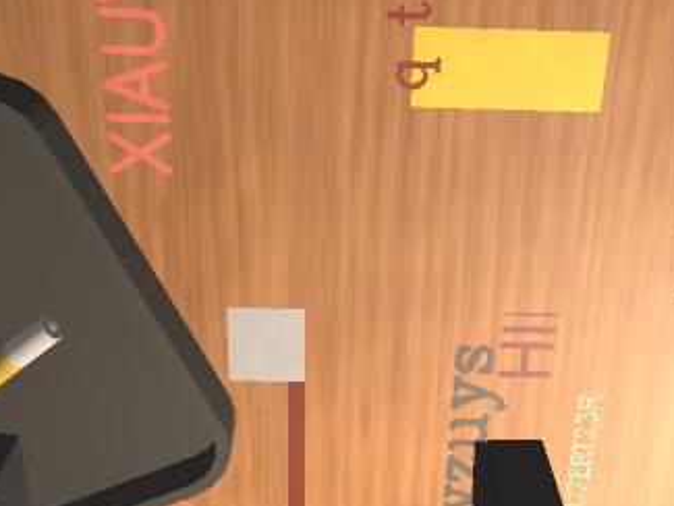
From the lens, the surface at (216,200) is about 40 centimetres away.
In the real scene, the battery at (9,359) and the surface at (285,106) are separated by 14 centimetres, point to point.
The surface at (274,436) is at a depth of 45 centimetres.
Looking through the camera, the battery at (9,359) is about 42 centimetres away.
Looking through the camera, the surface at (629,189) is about 40 centimetres away.
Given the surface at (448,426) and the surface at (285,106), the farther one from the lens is the surface at (448,426).
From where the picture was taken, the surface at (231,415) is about 44 centimetres away.
